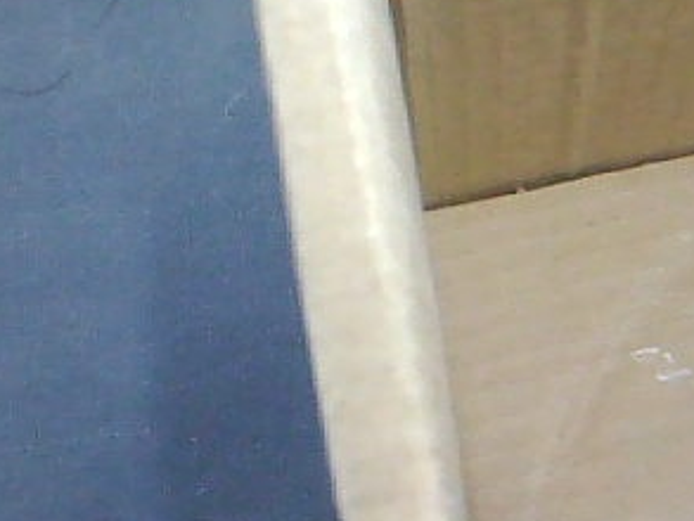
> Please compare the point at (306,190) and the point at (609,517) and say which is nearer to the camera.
The point at (306,190)
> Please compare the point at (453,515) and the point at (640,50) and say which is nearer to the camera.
The point at (453,515)
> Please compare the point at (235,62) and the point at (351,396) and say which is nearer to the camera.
The point at (351,396)
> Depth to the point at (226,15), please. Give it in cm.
75.3 cm
